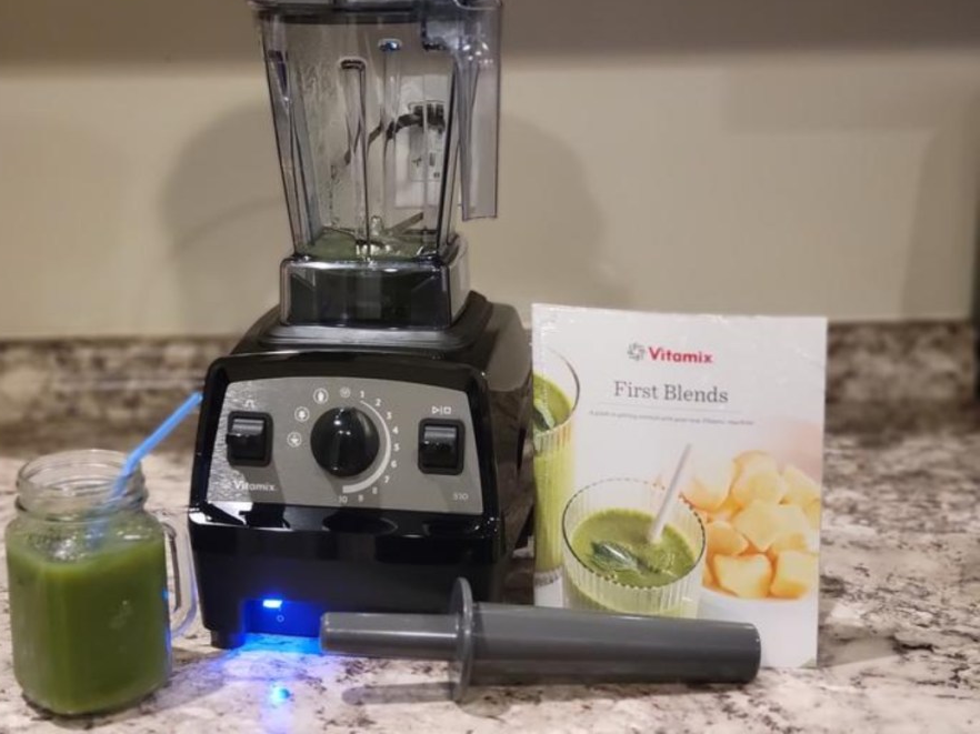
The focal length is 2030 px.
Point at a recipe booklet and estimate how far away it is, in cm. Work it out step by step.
Location: (687, 451)
Opposite edges: (605, 311), (779, 666)
Span in pixels = sqrt((779 - 605)^2 + (666 - 311)^2) = 395 px
Real span ≈ 23.7 cm
Distance = focal length * real span / span in pixels = 2030 * 23.7 / 395 = 121.8 cm
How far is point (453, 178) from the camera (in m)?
1.317
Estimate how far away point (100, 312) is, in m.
1.630
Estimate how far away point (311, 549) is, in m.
1.213
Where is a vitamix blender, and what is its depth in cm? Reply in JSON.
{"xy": [371, 293], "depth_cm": 124.6}
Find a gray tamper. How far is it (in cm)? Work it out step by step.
Location: (549, 645)
Opposite edges: (320, 632), (757, 652)
Span in pixels = sqrt((757 - 320)^2 + (652 - 632)^2) = 437 px
Real span ≈ 25.5 cm
Distance = focal length * real span / span in pixels = 2030 * 25.5 / 437 = 118.5 cm
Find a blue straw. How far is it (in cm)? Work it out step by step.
Location: (153, 442)
Opposite edges: (111, 498), (200, 391)
Span in pixels = sqrt((200 - 111)^2 + (498 - 391)^2) = 139 px
Real span ≈ 8.0 cm
Distance = focal length * real span / span in pixels = 2030 * 8.0 / 139 = 116.8 cm
